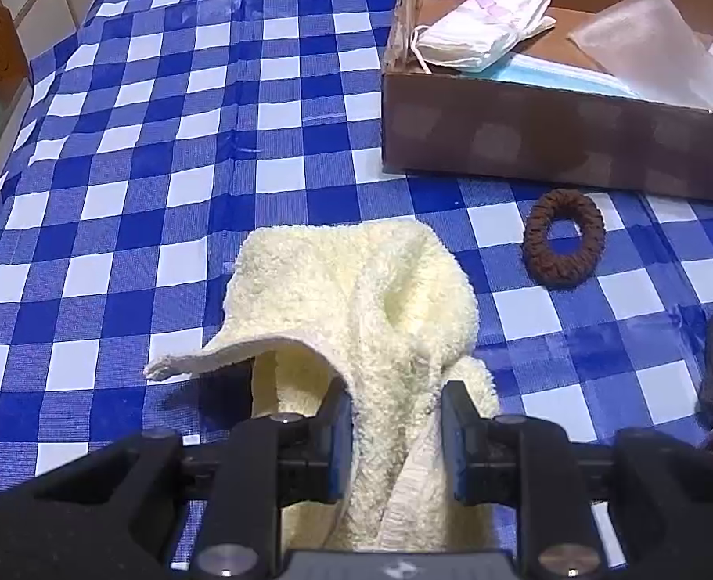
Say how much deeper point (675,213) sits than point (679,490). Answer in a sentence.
The distance from the camera to point (675,213) exceeds that to point (679,490) by 22.5 cm.
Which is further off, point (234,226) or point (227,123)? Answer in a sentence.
Of point (234,226) and point (227,123), the one farther from the camera is point (227,123).
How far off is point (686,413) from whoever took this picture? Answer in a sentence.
The estimated depth of point (686,413) from the camera is 22.9 cm.
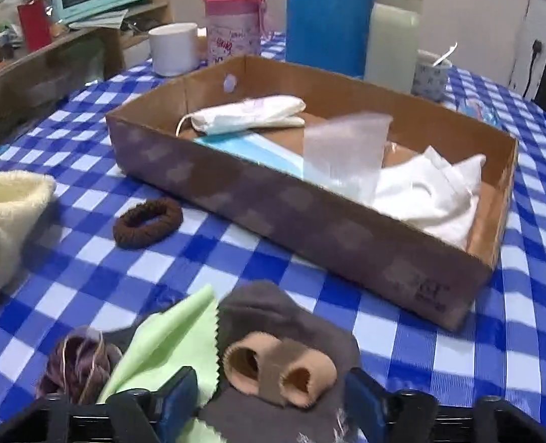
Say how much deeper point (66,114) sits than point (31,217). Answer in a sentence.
The distance from the camera to point (66,114) exceeds that to point (31,217) by 26.0 cm.
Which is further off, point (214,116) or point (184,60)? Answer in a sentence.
Of point (214,116) and point (184,60), the one farther from the camera is point (184,60).
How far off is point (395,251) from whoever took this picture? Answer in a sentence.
The estimated depth of point (395,251) from the camera is 21.8 cm.
